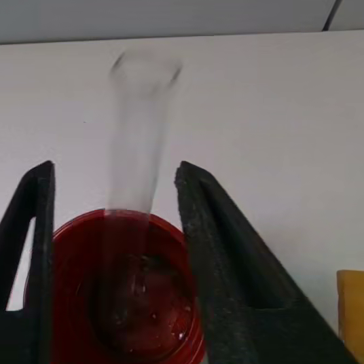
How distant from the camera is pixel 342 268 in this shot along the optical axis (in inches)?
10.98

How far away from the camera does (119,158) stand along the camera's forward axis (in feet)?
0.990

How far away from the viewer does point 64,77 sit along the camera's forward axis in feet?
1.056

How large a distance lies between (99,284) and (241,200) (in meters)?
0.104

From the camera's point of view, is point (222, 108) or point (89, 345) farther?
point (222, 108)

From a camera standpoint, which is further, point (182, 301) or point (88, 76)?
point (88, 76)

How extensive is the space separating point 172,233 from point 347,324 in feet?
0.407

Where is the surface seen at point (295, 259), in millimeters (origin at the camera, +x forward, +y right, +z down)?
(281, 64, 46)

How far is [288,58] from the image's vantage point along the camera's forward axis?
32.1 centimetres

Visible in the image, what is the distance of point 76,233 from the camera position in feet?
0.660

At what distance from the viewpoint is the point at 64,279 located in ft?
0.735

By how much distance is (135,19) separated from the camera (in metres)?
0.307

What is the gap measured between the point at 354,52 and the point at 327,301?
0.162 m

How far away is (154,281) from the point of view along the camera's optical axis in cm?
27.3

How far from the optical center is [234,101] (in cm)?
31.2

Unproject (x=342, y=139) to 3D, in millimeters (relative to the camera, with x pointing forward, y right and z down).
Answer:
(302, 96, -26)

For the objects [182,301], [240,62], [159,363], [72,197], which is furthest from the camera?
[240,62]

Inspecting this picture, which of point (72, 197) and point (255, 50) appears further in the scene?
point (255, 50)

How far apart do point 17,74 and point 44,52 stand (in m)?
0.027

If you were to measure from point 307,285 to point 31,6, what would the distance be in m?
0.252

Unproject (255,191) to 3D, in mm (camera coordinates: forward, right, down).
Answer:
(294, 44, 6)

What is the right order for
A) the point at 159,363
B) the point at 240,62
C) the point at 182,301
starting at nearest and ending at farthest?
1. the point at 159,363
2. the point at 182,301
3. the point at 240,62

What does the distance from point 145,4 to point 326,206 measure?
0.171 metres
